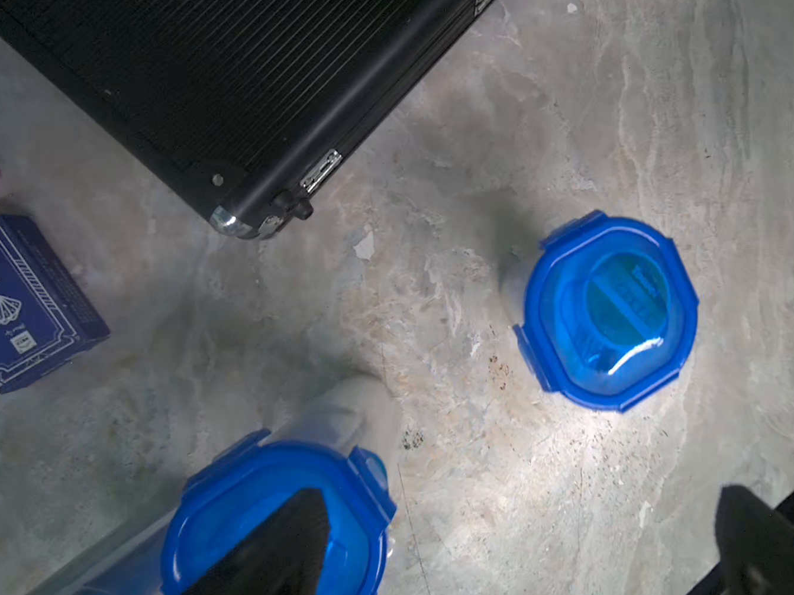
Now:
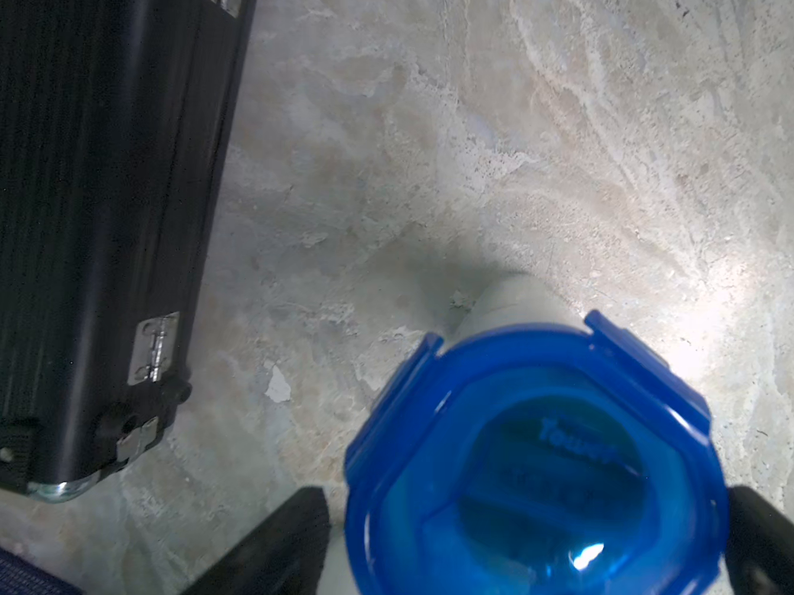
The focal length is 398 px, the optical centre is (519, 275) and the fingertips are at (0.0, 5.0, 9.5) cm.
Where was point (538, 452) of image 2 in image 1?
[629, 278]
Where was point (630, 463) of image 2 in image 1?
[663, 303]
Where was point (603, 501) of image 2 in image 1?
[647, 314]
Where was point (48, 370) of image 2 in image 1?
[278, 141]
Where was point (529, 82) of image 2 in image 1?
[612, 145]
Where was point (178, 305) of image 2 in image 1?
[344, 152]
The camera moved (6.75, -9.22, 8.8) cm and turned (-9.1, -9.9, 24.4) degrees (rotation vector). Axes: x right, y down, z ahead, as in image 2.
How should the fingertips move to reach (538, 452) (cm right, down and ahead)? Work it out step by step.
Same point in image 1: (629, 278)
Lens distortion: small
Without the rotation = (629, 278) rotated by (9.1, 9.9, -24.4) degrees = (685, 149)
Shift in y = 149 - 452 = -303 px
Pixels from centre = 149 - 275 = -126 px
Depth = (focal length * move down - pixels from centre * move ahead) / shift = (398 * (-9.22) - (-126) * 8.8) / (-303) = (-3669.56 - (-1108.8)) / (-303) = -2560.76 / (-303) = 8.5 cm
Right of the camera ≈ 0.4 cm
Down from the camera ≈ 3.5 cm
Offset = (right, down, depth) - fingertips = (0.4, 3.5, 8.5) - (0.0, 5.0, 9.5) = (0.4, -1.5, -1.0) cm
If I closed now, would that point be between the fingertips? no
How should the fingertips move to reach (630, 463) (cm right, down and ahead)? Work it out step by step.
Same point in image 1: (663, 303)
Lens distortion: small
Without the rotation = (663, 303) rotated by (9.1, 9.9, -24.4) degrees = (732, 157)
Shift in y = 157 - 463 = -306 px
Pixels from centre = 157 - 275 = -118 px
Depth = (focal length * move down - pixels from centre * move ahead) / shift = (398 * (-9.22) - (-118) * 8.8) / (-306) = (-3669.56 - (-1038.4)) / (-306) = -2631.16 / (-306) = 8.6 cm
Right of the camera ≈ 2.4 cm
Down from the camera ≈ 3.8 cm
Offset = (right, down, depth) - fingertips = (2.4, 3.8, 8.6) - (0.0, 5.0, 9.5) = (2.4, -1.2, -0.9) cm
If I closed now, would that point be between the fingertips? maybe
